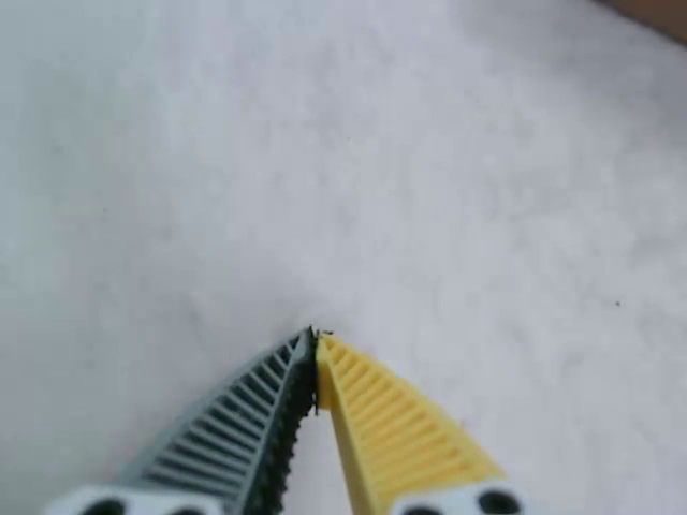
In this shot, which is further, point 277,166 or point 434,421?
point 277,166

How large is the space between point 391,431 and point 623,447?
8.0cm

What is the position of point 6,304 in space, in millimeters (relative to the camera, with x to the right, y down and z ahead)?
(-98, 13, 141)

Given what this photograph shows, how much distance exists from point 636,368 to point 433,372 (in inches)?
2.20

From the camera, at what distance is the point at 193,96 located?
14.7 centimetres

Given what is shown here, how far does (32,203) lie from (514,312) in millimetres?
144

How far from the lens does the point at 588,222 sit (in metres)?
0.140

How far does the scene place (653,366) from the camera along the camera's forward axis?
135 millimetres

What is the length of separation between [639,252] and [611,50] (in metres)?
0.061

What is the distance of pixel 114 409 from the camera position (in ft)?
0.448

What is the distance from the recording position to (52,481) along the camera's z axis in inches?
5.29

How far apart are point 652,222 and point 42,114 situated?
183 millimetres

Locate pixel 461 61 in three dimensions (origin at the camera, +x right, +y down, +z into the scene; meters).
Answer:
(0.035, -0.060, 0.147)

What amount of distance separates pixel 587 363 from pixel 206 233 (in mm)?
114

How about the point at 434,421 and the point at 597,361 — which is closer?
the point at 434,421

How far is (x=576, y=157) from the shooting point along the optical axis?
0.142m

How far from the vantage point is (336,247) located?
0.462 ft

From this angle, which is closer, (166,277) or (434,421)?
(434,421)

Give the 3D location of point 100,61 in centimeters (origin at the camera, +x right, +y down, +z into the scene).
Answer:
(-7.5, -6.1, 15.0)

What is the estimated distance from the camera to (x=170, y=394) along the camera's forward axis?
13.7 cm

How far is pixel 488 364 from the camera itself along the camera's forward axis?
0.136 m
